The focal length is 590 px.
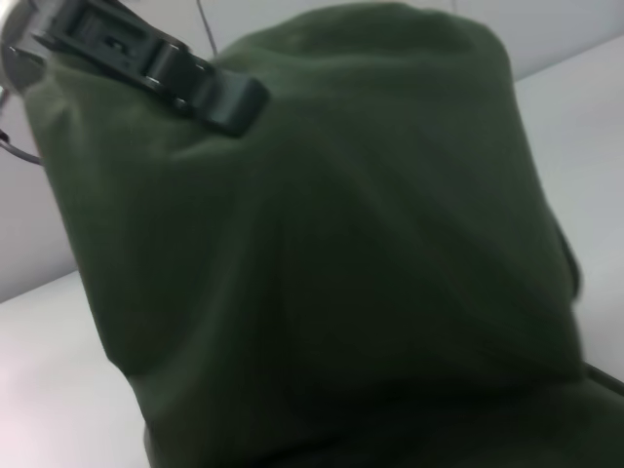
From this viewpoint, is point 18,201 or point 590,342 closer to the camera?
point 590,342

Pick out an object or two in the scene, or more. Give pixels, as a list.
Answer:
- hanging shirt (341,293)

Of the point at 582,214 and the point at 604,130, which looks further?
the point at 604,130

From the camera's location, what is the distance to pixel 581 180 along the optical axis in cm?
55.5

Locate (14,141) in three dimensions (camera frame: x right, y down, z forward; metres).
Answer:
(-0.356, -0.111, 0.701)

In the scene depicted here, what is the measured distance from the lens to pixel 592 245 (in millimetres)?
444

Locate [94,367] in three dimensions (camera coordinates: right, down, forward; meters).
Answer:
(-0.195, 0.114, 0.520)

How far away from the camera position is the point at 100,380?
49.6 centimetres

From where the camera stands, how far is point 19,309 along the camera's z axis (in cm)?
69.0

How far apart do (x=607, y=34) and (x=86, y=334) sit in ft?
3.34

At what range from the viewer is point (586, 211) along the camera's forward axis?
1.633ft

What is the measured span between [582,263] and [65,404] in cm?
41.2

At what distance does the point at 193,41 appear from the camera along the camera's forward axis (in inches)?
29.94

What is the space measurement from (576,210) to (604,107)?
0.30 metres

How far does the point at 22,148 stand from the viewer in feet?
2.32

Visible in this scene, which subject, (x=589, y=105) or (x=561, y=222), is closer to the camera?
(x=561, y=222)

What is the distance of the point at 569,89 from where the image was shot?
2.823ft

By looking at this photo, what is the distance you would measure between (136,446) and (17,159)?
0.45 meters
